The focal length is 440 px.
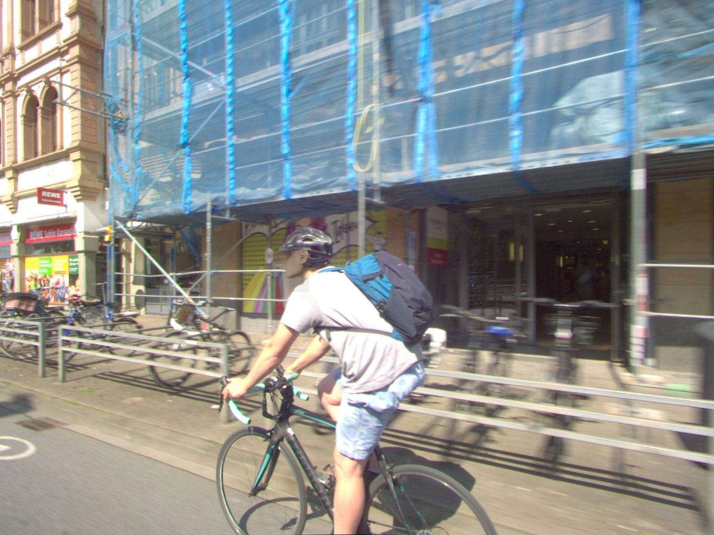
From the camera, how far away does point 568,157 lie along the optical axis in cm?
500

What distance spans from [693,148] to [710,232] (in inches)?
84.7

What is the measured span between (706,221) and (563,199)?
2323 millimetres

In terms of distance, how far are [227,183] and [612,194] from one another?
6.68 metres

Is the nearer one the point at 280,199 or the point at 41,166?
the point at 280,199

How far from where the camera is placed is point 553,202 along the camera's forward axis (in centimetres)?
814

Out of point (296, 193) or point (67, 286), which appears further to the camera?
point (67, 286)

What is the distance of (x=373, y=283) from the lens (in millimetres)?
1861

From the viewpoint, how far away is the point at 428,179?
19.2 ft

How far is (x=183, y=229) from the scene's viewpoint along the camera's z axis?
35.1 ft

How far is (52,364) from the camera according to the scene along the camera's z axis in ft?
21.9

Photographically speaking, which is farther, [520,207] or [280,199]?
[520,207]

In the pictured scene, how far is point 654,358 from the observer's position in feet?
20.7

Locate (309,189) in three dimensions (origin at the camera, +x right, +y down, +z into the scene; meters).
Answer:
(-0.74, -1.18, 6.87)

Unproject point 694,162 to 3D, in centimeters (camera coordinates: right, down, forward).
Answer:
(377, -112, 502)

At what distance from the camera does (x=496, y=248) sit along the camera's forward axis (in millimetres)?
13366

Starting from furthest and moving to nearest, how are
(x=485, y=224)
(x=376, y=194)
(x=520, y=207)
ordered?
(x=485, y=224) → (x=520, y=207) → (x=376, y=194)

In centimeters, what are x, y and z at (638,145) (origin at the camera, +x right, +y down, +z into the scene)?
(291, -122, 465)

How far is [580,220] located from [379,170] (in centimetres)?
1003

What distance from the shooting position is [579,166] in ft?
16.8

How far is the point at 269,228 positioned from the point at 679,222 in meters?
7.54

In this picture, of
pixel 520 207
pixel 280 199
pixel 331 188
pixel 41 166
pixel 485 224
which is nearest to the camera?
pixel 331 188

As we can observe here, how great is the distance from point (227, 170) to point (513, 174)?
4.89m
